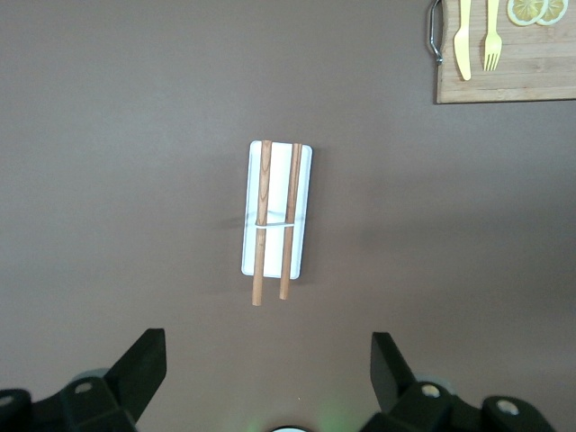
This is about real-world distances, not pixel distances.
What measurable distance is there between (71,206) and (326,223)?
45.9 cm

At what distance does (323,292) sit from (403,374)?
0.54 meters

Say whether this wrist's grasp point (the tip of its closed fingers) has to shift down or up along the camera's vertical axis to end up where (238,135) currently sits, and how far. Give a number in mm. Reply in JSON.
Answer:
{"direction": "up", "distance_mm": 207}

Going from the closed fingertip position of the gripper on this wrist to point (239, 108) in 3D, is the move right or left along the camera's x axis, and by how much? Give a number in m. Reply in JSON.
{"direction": "left", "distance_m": 0.076}

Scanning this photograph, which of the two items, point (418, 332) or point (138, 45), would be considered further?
point (418, 332)

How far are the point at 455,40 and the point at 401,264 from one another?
0.38 meters

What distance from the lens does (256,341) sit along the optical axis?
67.2 cm

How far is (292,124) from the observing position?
1.950 ft

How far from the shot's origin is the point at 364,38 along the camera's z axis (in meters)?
0.57

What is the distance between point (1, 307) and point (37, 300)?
0.233ft

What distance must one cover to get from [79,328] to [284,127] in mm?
546

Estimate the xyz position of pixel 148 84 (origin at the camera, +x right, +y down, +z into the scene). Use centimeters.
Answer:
(-24.0, -22.8, 58.2)

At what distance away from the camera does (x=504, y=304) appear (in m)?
0.65

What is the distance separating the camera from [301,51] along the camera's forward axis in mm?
572

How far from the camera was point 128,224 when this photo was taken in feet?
2.06

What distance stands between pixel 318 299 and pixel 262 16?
497 mm

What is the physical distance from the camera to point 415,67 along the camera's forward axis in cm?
57.5

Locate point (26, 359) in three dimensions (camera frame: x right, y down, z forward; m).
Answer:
(-0.519, 0.274, 0.680)

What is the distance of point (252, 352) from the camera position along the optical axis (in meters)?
0.68

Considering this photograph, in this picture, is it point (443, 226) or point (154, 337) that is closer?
point (154, 337)

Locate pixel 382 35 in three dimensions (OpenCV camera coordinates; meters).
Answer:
(0.151, -0.301, 0.566)

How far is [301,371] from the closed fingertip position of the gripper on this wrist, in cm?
57.2

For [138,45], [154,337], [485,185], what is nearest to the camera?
[154,337]

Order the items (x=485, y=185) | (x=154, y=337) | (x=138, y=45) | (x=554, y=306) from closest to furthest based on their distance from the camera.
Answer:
1. (x=154, y=337)
2. (x=138, y=45)
3. (x=485, y=185)
4. (x=554, y=306)

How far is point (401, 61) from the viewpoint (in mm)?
574

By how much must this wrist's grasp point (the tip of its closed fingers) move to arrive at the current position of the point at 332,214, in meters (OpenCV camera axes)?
(0.085, -0.072, 0.460)

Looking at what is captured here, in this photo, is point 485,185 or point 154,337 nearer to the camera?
point 154,337
